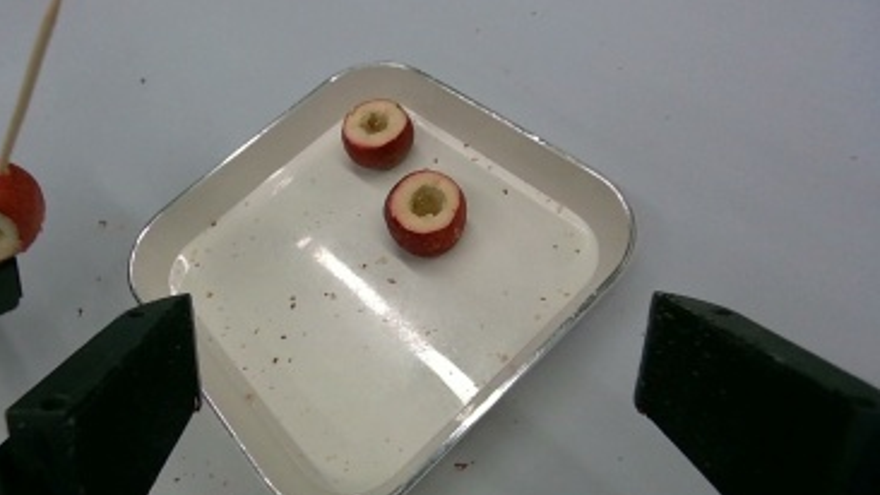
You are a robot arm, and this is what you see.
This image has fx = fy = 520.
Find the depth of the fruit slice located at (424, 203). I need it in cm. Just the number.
19.7

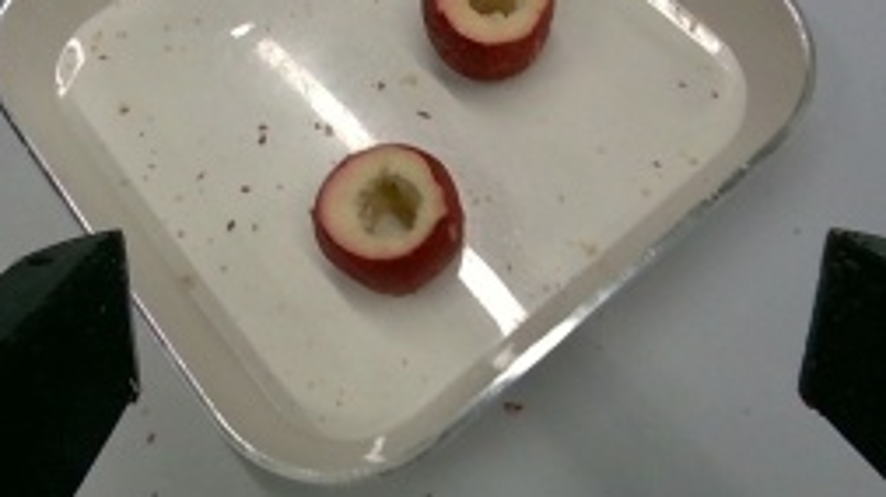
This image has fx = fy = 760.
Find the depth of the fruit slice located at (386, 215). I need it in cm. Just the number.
15.8

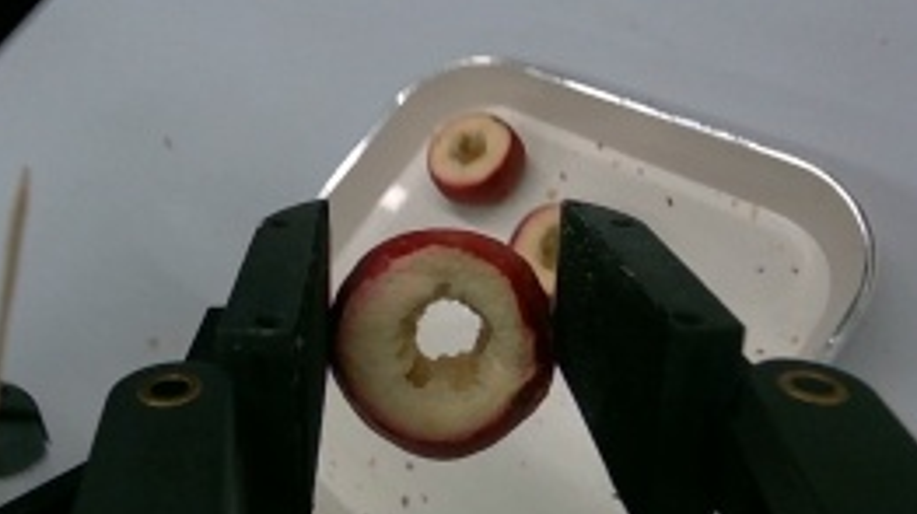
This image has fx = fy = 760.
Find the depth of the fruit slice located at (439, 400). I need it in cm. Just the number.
8.2

